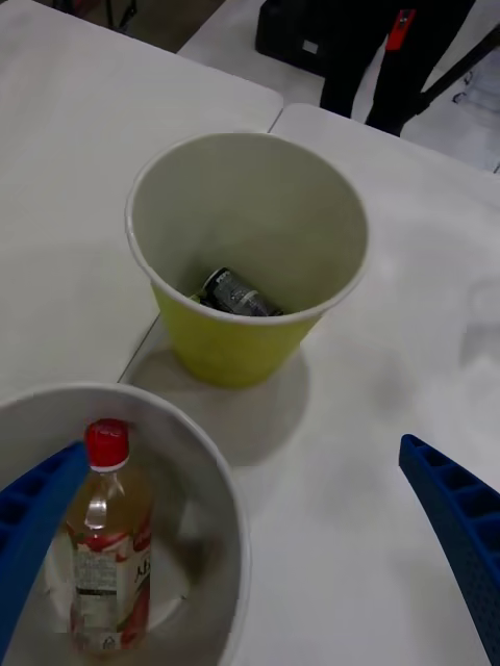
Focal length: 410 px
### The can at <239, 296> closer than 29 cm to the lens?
No

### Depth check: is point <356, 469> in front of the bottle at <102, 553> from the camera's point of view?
No

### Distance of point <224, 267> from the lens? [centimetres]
51.9 cm

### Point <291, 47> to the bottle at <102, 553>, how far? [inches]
107.7 in

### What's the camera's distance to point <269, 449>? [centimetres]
48.2 cm

